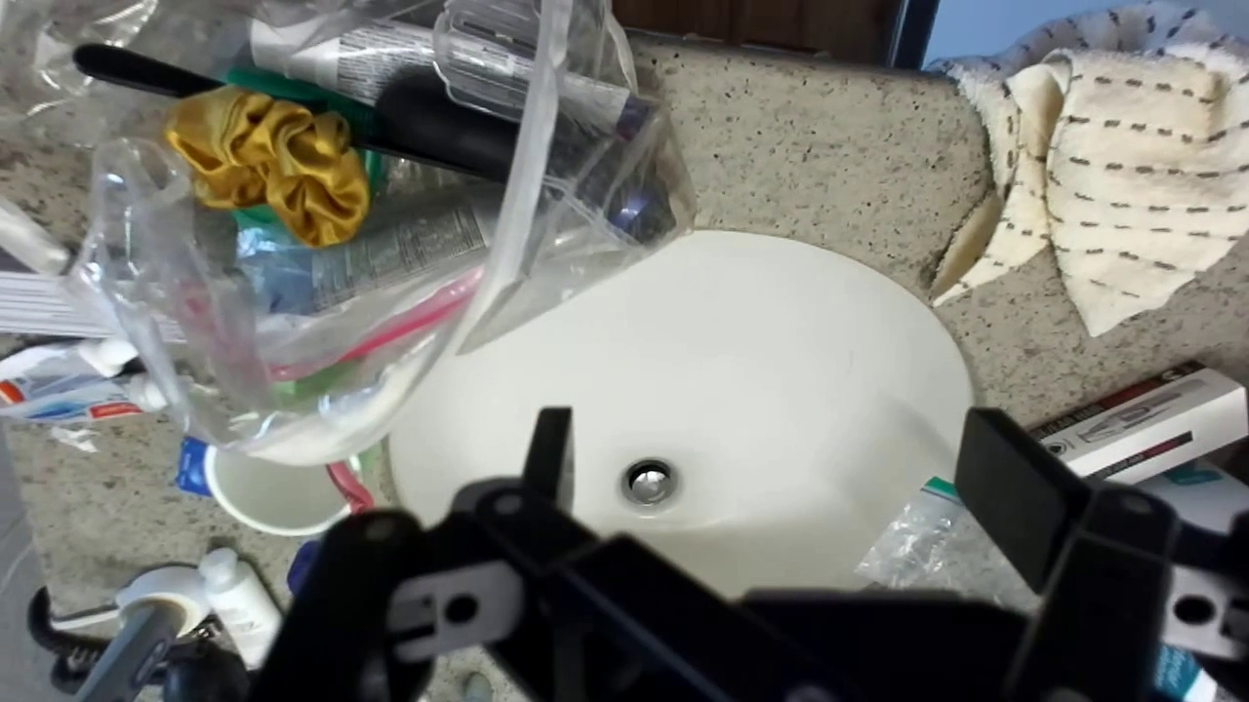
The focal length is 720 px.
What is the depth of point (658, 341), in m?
0.471
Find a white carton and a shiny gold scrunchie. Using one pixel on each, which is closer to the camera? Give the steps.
White carton: at (1173, 417), depth ≈ 47.0 cm
Shiny gold scrunchie: at (266, 152), depth ≈ 30.4 cm
Depths: 30.4 < 47.0
Answer: shiny gold scrunchie
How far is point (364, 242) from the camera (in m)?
0.372
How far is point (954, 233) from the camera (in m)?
0.441
